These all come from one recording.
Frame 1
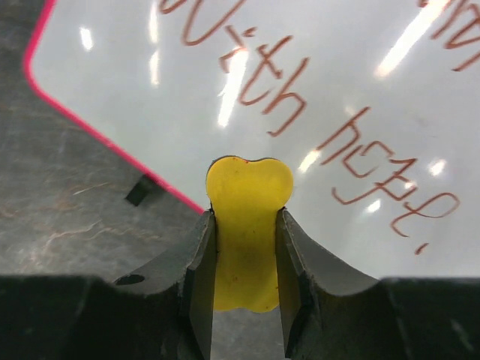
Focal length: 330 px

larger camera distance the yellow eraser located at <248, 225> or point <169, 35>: point <169, 35>
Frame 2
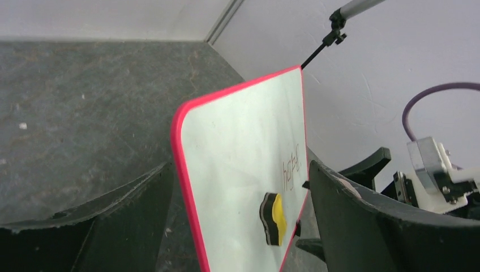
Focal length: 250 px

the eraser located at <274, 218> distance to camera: 30.3 cm
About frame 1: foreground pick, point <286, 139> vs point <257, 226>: point <257, 226>
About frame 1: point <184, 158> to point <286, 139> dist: 8.5 cm
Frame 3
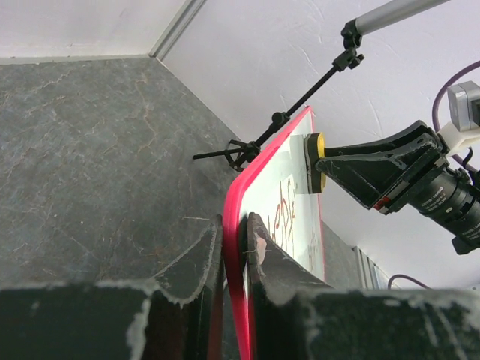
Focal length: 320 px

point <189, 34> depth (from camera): 78.3 cm
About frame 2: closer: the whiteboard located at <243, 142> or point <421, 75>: the whiteboard located at <243, 142>
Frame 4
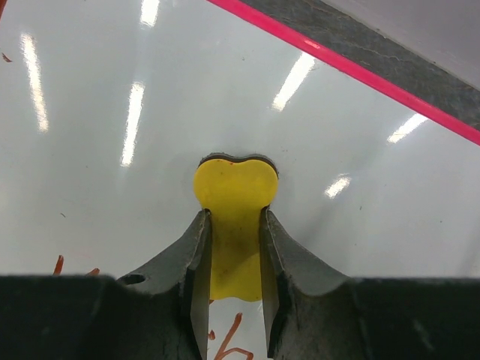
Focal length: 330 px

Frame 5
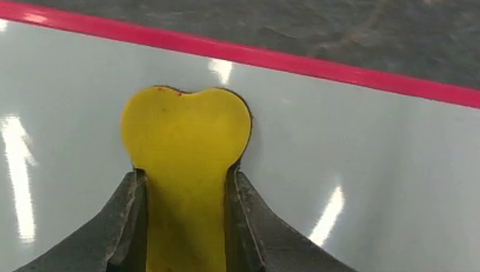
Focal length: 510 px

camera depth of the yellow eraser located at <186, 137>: 14.7 cm
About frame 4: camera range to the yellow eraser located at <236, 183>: 14.2 cm
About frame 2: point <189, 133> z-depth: 17.4 cm
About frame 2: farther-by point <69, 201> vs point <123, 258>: 19.5 cm
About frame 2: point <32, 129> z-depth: 30.4 cm
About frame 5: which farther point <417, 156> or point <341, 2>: point <341, 2>
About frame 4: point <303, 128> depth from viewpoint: 15.0 cm
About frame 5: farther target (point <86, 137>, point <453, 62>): point <453, 62>
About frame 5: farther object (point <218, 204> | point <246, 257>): point <218, 204>
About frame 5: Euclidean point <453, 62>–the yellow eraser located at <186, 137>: 37.9 cm
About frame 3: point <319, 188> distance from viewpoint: 38.3 cm
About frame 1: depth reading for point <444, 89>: 22.2 cm
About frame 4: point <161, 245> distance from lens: 16.7 cm
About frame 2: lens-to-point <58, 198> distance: 27.7 cm
